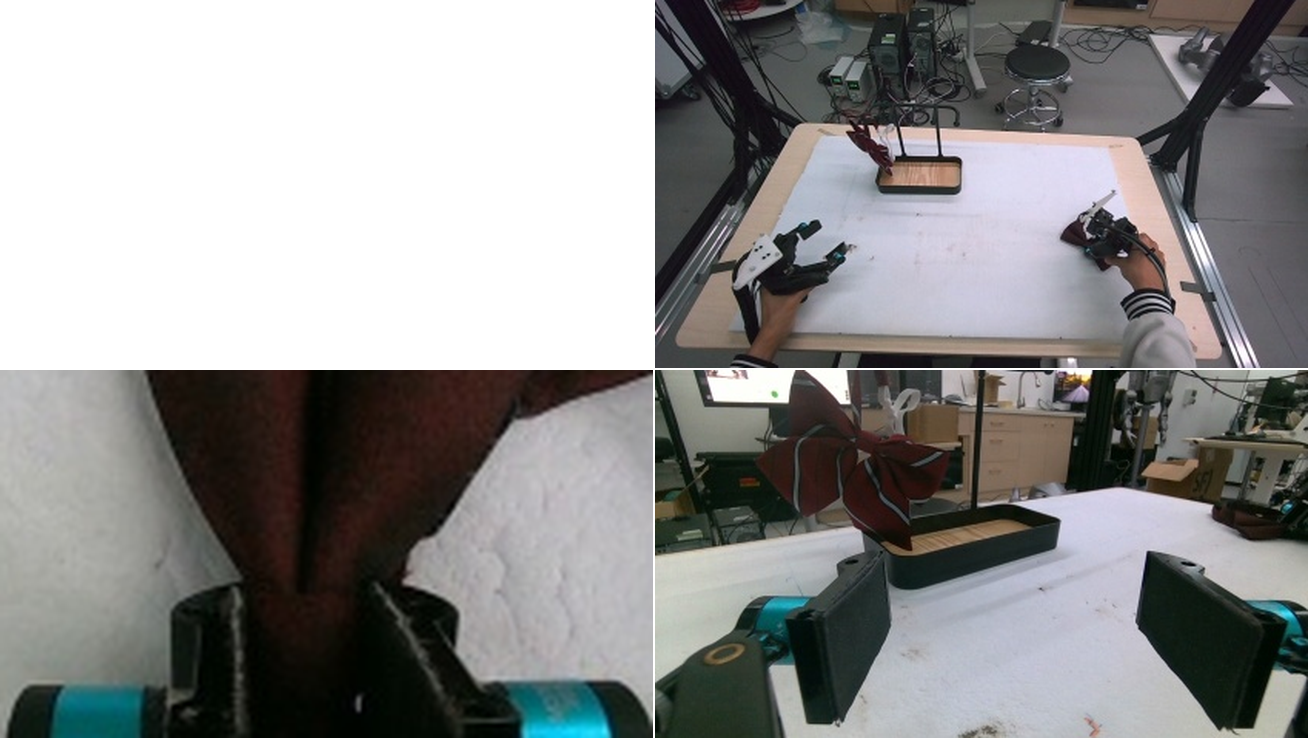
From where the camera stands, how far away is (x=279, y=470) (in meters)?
0.086

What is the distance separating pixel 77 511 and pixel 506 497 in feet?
0.200

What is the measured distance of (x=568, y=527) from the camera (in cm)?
12.6

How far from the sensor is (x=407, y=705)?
78mm

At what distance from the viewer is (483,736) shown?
6.9cm

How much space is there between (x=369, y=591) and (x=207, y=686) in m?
0.021

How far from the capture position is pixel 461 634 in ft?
0.397

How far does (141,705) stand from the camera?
0.080 metres

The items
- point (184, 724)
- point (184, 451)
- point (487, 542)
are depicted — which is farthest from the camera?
point (487, 542)

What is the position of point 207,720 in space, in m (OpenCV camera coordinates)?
(-0.011, 0.015, 0.071)

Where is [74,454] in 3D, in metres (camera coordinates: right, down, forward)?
(-0.034, -0.013, 0.109)

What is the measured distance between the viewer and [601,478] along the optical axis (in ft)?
0.421

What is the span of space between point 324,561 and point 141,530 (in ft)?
0.114

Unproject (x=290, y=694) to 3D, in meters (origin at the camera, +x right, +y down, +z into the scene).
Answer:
(-0.004, 0.015, 0.086)

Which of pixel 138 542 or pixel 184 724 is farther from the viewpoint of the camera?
pixel 138 542

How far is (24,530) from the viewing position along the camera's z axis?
10.6 cm

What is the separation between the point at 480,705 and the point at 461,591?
5.2cm

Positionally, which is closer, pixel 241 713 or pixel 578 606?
pixel 241 713

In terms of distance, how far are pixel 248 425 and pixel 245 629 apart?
0.071ft

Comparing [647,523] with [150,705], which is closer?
[150,705]

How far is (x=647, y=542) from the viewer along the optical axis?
0.424ft

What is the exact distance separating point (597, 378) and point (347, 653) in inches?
2.45

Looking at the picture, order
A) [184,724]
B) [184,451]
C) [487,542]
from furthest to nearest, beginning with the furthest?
[487,542], [184,451], [184,724]
